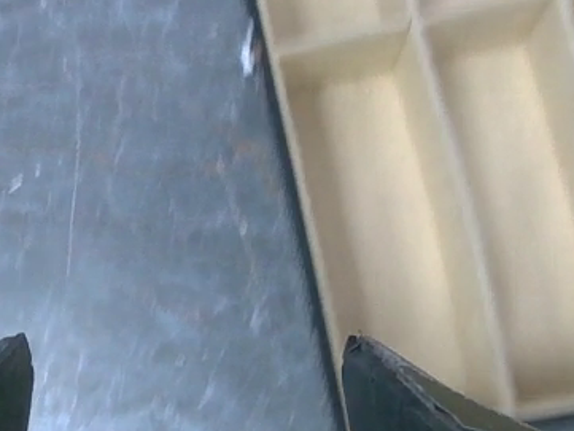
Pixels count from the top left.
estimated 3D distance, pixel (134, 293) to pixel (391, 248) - 0.121 meters
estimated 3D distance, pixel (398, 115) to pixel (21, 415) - 0.240 meters
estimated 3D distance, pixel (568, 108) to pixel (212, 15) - 0.169 meters
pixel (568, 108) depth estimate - 0.310 meters
